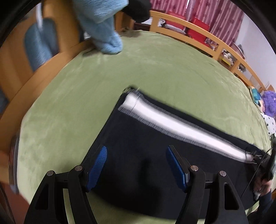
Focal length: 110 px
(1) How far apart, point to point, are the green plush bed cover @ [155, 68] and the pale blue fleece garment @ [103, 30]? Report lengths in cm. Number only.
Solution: 27.5
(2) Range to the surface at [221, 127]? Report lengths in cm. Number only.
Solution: 26.9
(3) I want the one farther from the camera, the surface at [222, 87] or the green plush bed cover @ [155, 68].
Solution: surface at [222, 87]
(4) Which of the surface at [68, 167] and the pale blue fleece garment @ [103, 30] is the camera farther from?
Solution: pale blue fleece garment @ [103, 30]
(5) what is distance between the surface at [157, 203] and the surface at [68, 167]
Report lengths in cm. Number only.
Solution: 16.5
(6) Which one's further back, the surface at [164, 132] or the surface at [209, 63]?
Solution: surface at [209, 63]
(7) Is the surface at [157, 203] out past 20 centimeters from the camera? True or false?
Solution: false
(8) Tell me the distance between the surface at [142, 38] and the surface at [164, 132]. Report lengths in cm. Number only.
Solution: 73.2
